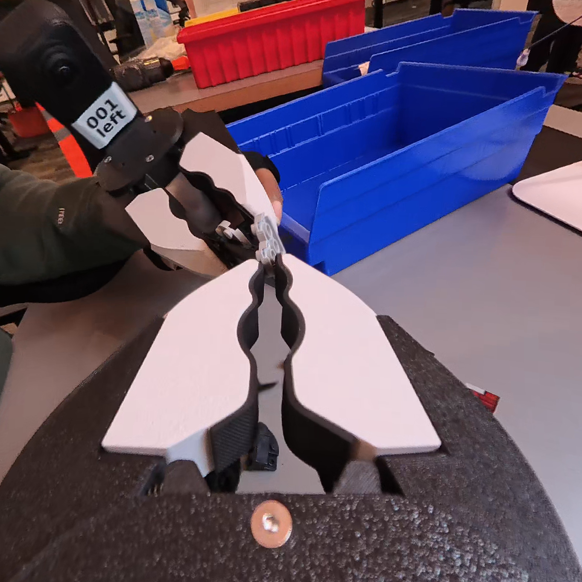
<question>What's the distance to the blue bin at (416, 157) from the camera position? Use m.</question>
<answer>roughly 0.286 m</answer>
<question>Can you tell how far the red bin at (274, 37) is from the camera? Use m.</question>
<answer>roughly 0.715 m</answer>
<question>Work out how far point (534, 257) is from the camera's viewpoint. Use m.</question>
<answer>roughly 0.310 m</answer>
<question>depth of point (516, 101) relative to point (194, 443), how much more
Use m.</question>
<answer>roughly 0.243 m</answer>
<question>Camera-to-point (382, 227) range? Use m.</question>
<answer>roughly 0.322 m</answer>
<question>Could you tell me how far apart the blue bin at (416, 157) and the red bin at (274, 37) really are? Use m.</question>
<answer>roughly 0.623 m</answer>
<question>Measure the straight-line distance from point (516, 101) to point (382, 227). Use m.</question>
<answer>roughly 0.155 m</answer>
<question>how far is point (534, 257) from point (194, 443) in real life
Use m.</question>
<answer>roughly 0.339 m</answer>
